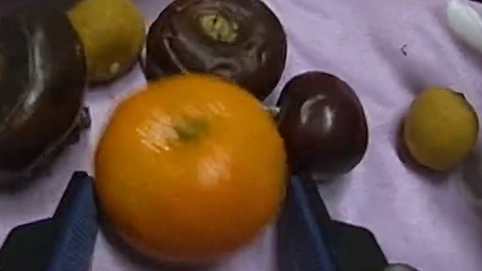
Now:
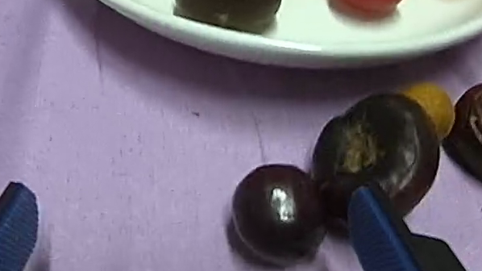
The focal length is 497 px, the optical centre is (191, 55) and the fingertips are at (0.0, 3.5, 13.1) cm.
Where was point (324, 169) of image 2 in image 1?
out of view
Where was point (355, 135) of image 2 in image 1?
out of view
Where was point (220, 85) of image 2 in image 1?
out of view
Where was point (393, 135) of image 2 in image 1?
[21, 58]
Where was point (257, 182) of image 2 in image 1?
out of view
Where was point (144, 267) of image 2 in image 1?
out of view
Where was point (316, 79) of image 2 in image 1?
out of view
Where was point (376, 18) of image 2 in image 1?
out of view
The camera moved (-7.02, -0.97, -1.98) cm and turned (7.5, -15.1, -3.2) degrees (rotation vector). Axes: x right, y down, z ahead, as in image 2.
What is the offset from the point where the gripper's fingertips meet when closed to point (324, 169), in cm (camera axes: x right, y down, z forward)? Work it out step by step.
Same point in image 1: out of view, so can't triangulate
Depth by eye ≈ 14.5 cm
Right of the camera ≈ 4.1 cm
Down from the camera ≈ 3.5 cm
From the fingertips = (right, down, depth) − fingertips = (4.1, 3.5, 14.5) − (0.0, 3.5, 13.1) = (4.1, 0.0, 1.4) cm
Between the fingers? maybe
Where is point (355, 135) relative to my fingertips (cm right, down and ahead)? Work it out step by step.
Same point in image 1: out of view, so can't triangulate
Depth by eye ≈ 14.4 cm
Right of the camera ≈ 5.0 cm
Down from the camera ≈ 2.4 cm
From the fingertips = (right, down, depth) − fingertips = (5.0, 2.4, 14.4) − (0.0, 3.5, 13.1) = (5.0, -1.1, 1.3) cm
Between the fingers? no
